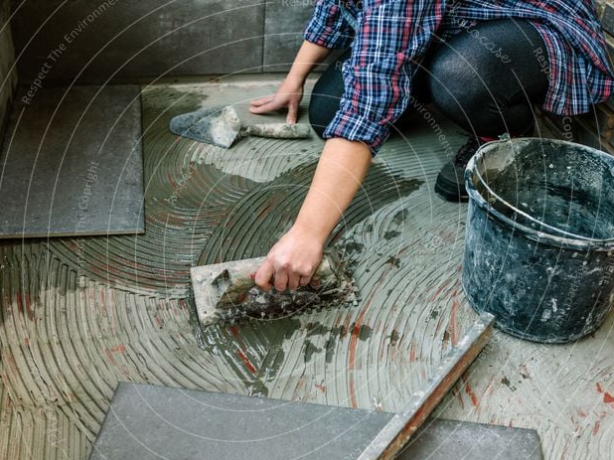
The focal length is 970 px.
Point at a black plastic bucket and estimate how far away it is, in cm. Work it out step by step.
Position in the image: (551, 233)
Edge pixels: (514, 335), (585, 146)
Size in the image = √((585 − 514)² + (335 − 146)²) = 202 px
Physical size ≈ 32.2 cm
Distance = focal length × physical size ÷ size in the image = 970 × 32.2 ÷ 202 = 154.6 cm
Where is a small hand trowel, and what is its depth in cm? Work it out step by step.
Position in the image: (253, 302)
Edge pixels: (194, 294), (353, 286)
Size in the image = √((353 − 194)² + (294 − 286)²) = 159 px
Physical size ≈ 26.1 cm
Distance = focal length × physical size ÷ size in the image = 970 × 26.1 ÷ 159 = 159.2 cm
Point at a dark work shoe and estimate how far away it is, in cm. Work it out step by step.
Position in the image: (457, 172)
Edge pixels: (444, 199), (474, 136)
Size in the image = √((474 − 444)² + (199 − 136)²) = 70 px
Physical size ≈ 13.3 cm
Distance = focal length × physical size ÷ size in the image = 970 × 13.3 ÷ 70 = 184.3 cm
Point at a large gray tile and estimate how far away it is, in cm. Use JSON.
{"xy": [292, 451], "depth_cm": 133.3}
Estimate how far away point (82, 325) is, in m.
1.558
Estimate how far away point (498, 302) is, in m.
1.563
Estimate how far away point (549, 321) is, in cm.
152.8
